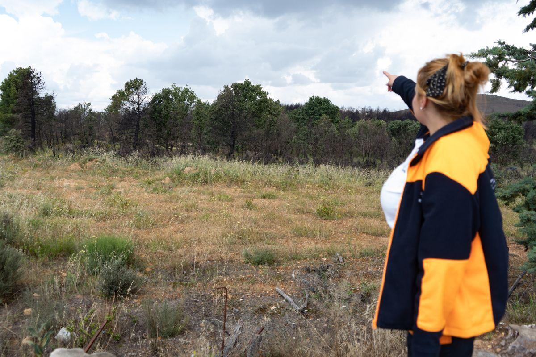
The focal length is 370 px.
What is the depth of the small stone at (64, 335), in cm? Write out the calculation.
Edges: (66, 328), (57, 340)
True size: about 11.6 cm
Size in the image = sqrt((66 - 57)^2 + (340 - 328)^2) = 15 px
Depth = focal length * true size / size in the image = 370 * 11.6 / 15 = 286.1 cm
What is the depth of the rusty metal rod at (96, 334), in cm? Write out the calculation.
Edges: (107, 318), (85, 352)
True size: about 25.1 cm
Size in the image = sqrt((107 - 85)^2 + (352 - 318)^2) = 40 px
Depth = focal length * true size / size in the image = 370 * 25.1 / 40 = 232.2 cm
